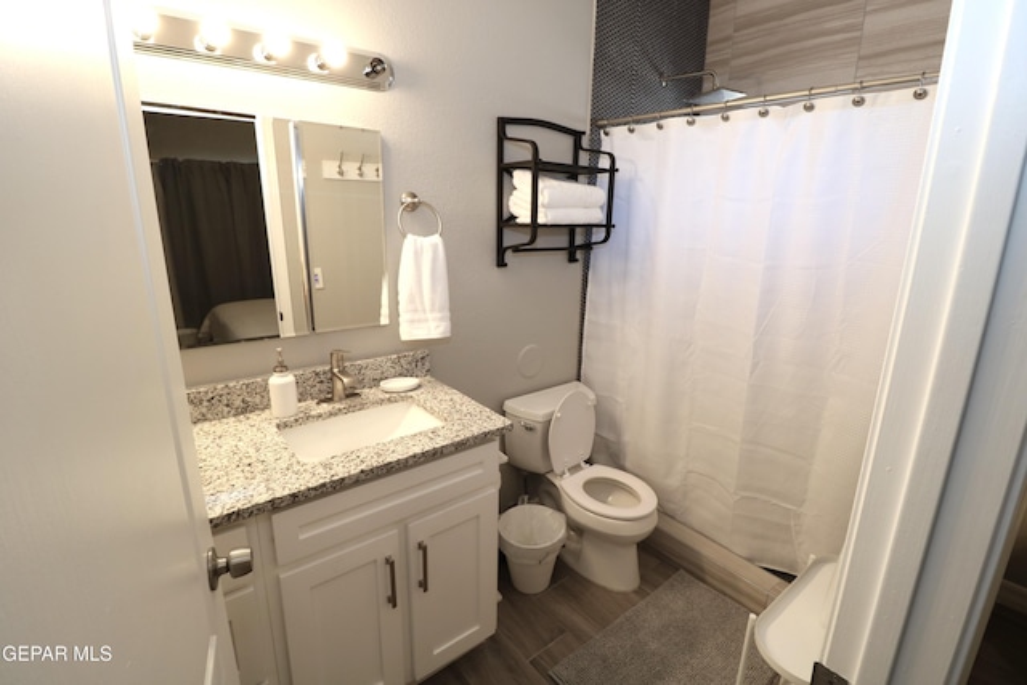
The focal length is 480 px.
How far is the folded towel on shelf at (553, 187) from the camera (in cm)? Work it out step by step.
Edges: (511, 183), (604, 203)
Actual size ≈ 37.5 cm
Apparent size = √((604 - 511)² + (203 - 183)²) = 95 px
Depth = focal length · actual size / apparent size = 480 · 37.5 / 95 = 189.5 cm
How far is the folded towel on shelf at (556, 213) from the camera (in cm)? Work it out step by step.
Edges: (509, 208), (605, 221)
Actual size ≈ 38.5 cm
Apparent size = √((605 - 509)² + (221 - 208)²) = 97 px
Depth = focal length · actual size / apparent size = 480 · 38.5 / 97 = 190.5 cm
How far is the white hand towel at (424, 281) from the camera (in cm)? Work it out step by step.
Edges: (418, 235), (422, 340)
Actual size ≈ 36.8 cm
Apparent size = √((422 - 418)² + (340 - 235)²) = 105 px
Depth = focal length · actual size / apparent size = 480 · 36.8 / 105 = 168.2 cm
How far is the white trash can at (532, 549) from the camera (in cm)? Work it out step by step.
Edges: (532, 503), (532, 594)
Actual size ≈ 38.4 cm
Apparent size = 594 - 503 = 91 px
Depth = focal length · actual size / apparent size = 480 · 38.4 / 91 = 202.5 cm
